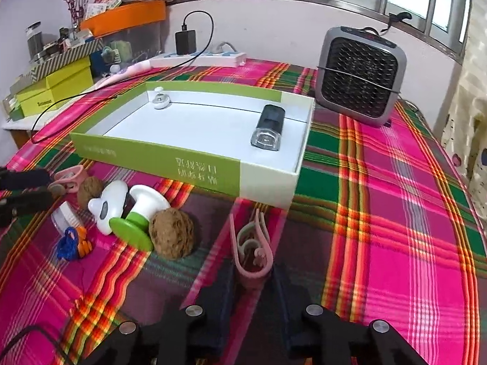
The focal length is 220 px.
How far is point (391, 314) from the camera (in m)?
0.11
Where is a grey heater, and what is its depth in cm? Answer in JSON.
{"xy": [362, 68], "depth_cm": 20.8}
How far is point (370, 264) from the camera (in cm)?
13.4
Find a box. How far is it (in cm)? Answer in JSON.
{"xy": [197, 140], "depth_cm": 21.1}
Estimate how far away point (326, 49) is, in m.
0.22
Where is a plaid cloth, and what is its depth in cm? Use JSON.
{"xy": [380, 233], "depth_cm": 15.0}
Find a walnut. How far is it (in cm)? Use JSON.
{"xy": [170, 226], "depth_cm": 11.8}
